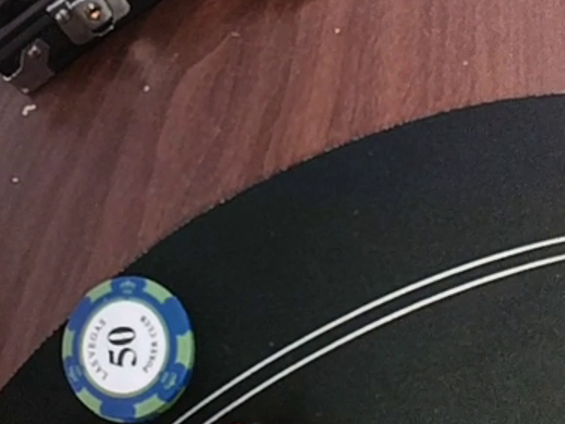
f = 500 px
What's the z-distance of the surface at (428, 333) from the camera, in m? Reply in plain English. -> Approximately 0.122 metres.
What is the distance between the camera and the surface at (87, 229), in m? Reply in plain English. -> Roughly 0.155 metres.
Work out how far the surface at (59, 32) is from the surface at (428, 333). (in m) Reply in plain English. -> Estimated: 0.163 metres.
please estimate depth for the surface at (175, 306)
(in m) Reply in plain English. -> Around 0.130 metres.
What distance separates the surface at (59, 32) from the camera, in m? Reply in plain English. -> Close to 0.169 metres.
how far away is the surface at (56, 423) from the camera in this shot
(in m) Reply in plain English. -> I'd say 0.129 metres.
